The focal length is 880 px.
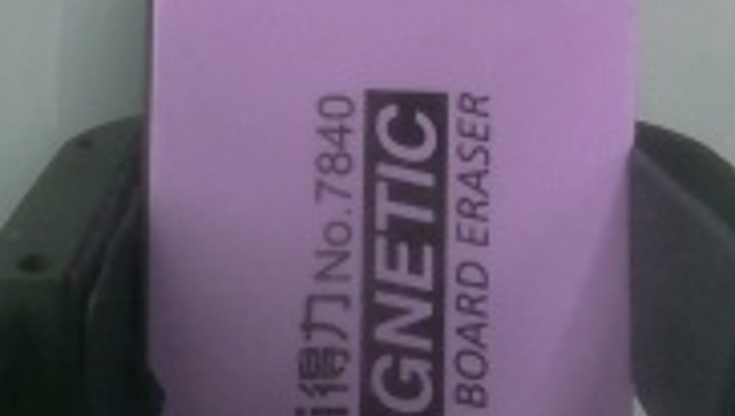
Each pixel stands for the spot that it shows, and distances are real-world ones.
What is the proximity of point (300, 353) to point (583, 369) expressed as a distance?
0.091 ft

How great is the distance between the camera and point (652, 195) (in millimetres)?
85

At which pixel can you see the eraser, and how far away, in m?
(397,252), 0.083 m

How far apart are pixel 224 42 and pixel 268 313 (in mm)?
25

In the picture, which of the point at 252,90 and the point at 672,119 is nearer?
the point at 252,90

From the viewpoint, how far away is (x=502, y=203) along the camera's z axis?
0.279 ft

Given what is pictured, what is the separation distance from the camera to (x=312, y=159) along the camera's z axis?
0.267 feet

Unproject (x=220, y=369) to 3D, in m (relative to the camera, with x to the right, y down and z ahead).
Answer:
(-0.014, 0.015, 0.081)

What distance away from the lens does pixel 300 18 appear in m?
0.082

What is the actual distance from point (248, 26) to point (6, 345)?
0.035 metres

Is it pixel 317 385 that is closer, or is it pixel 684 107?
pixel 317 385

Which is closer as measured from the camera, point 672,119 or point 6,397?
point 6,397

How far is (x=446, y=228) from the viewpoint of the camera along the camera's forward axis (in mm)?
84

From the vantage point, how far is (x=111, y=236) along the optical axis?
0.245 feet

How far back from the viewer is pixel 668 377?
0.277ft

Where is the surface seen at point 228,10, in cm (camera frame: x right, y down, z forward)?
(-1.3, -1.9, 8.0)

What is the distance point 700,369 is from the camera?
3.13 inches

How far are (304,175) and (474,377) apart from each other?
0.025 metres
